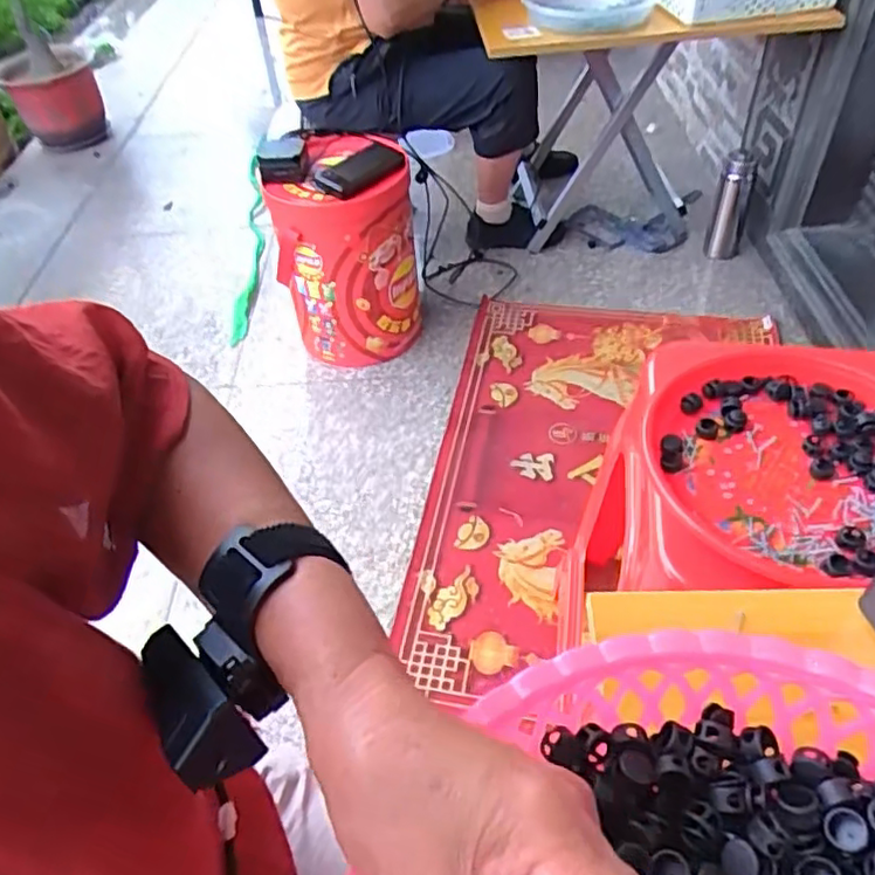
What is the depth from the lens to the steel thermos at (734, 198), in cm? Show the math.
Opposite edges: (744, 149), (716, 259)
Actual size across the line of sight ≈ 23.9 cm
Size in the image = √((744 − 716)² + (259 − 149)²) = 114 px
Focal length ≈ 710 px
Distance = focal length × actual size ÷ size in the image = 710 × 23.9 ÷ 114 = 148.9 cm
